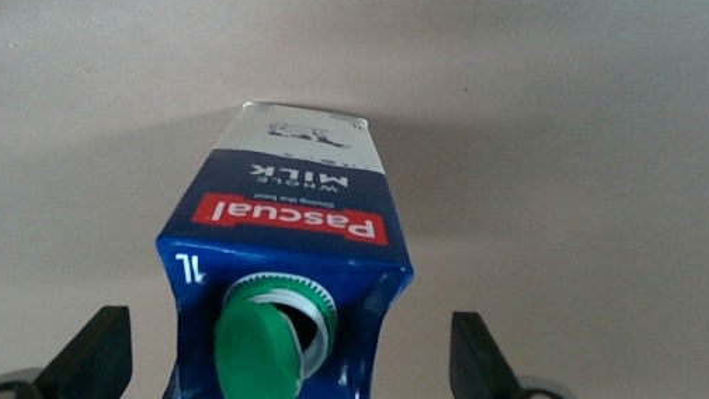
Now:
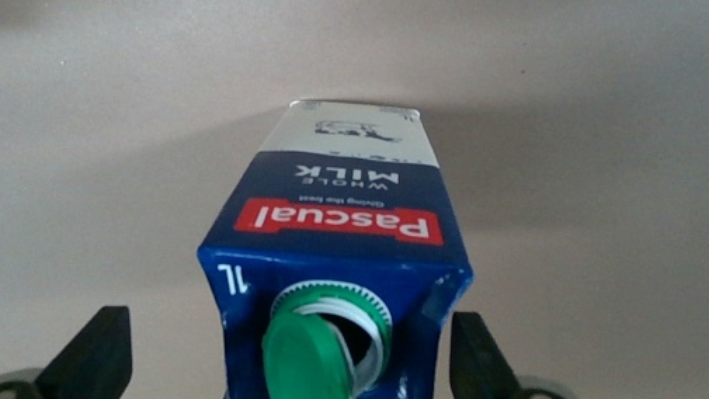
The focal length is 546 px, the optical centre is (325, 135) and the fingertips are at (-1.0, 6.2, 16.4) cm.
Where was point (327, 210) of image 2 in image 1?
[281, 207]
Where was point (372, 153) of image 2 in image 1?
[323, 157]
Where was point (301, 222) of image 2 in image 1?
[256, 218]
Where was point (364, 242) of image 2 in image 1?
[315, 239]
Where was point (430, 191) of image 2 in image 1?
[376, 196]
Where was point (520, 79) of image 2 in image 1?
[462, 97]
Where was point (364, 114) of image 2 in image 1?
[315, 120]
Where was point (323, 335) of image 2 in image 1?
[276, 323]
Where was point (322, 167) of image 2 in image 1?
[276, 168]
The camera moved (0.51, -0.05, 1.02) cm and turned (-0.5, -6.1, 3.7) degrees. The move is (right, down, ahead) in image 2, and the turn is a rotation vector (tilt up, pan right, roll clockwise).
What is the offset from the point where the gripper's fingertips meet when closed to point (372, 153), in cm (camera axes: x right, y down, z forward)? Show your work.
Match in image 1: (323, 157)
Lens distortion: small, but the point shifts too little to triangulate reliably
Depth by eye ≈ 21.8 cm
Right of the camera = (x − centre x) × depth ÷ focal length = (372 − 325) × 21.8 ÷ 546 = 1.9 cm
Down from the camera = (y − centre y) × depth ÷ focal length = (153 − 135) × 21.8 ÷ 546 = 0.7 cm
Offset = (right, down, depth) − fingertips = (1.9, 0.7, 21.8) − (-1.0, 6.2, 16.4) = (2.9, -5.5, 5.4) cm
Is that point where the fingertips would close? no
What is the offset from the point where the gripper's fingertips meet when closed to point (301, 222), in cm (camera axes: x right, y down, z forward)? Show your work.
Match in image 1: (256, 218)
Lens distortion: small
Without the rotation = (256, 218) rotated by (0.5, 6.1, -3.7) degrees = (320, 215)
Parallax in x = 320 − 301 = 19 px
Pixels from centre = 320 − 325 = -5 px
Depth = (focal length × move right − pixels from centre × move ahead) ÷ parallax = (546 × 0.51 − (-5) × 1.02) ÷ 19 = (278.46 − (-5.1)) ÷ 19 = 283.56 ÷ 19 = 14.9 cm
Right of the camera = (x − centre x) × depth ÷ focal length = (301 − 325) × 14.9 ÷ 546 = -0.7 cm
Down from the camera = (y − centre y) × depth ÷ focal length = (222 − 135) × 14.9 ÷ 546 = 2.4 cm
Offset = (right, down, depth) − fingertips = (-0.7, 2.4, 14.9) − (-1.0, 6.2, 16.4) = (0.3, -3.8, -1.5) cm
Is that point where the fingertips would close? no
